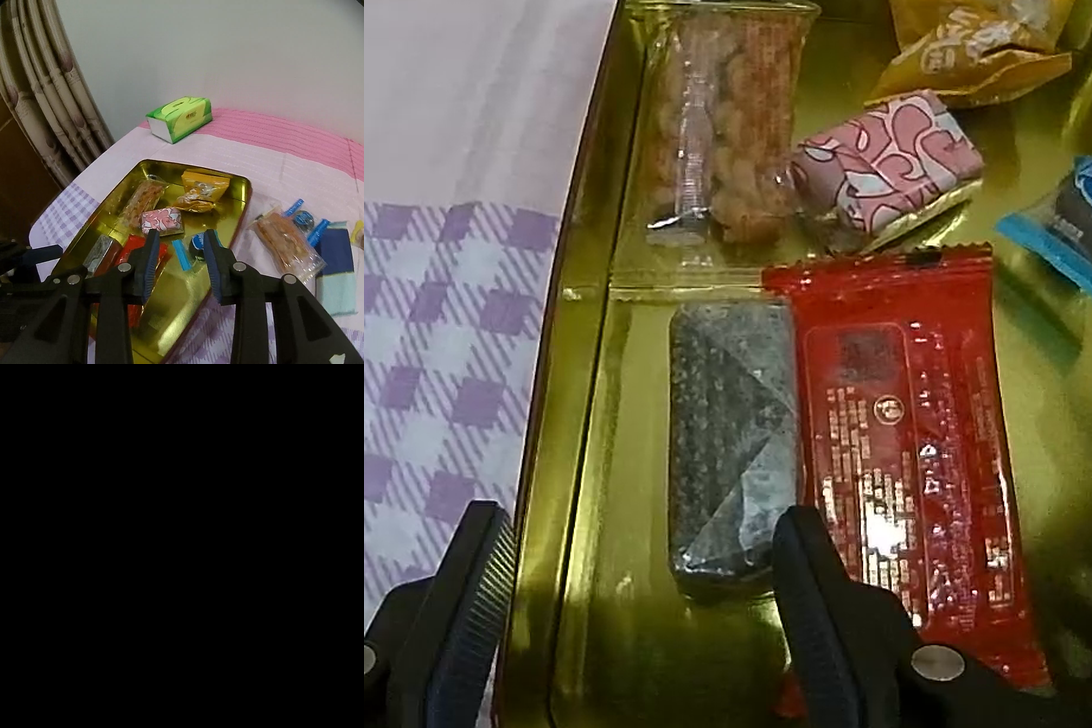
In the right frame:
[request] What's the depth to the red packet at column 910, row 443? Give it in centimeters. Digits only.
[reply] 16
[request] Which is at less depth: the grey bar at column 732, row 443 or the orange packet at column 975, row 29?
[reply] grey bar
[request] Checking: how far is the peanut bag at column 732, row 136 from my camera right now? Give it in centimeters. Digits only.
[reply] 20
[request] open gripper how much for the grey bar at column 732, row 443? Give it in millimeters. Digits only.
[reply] 26
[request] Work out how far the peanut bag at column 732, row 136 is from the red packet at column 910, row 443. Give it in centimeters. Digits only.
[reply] 10
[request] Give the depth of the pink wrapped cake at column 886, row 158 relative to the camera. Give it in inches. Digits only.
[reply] 7
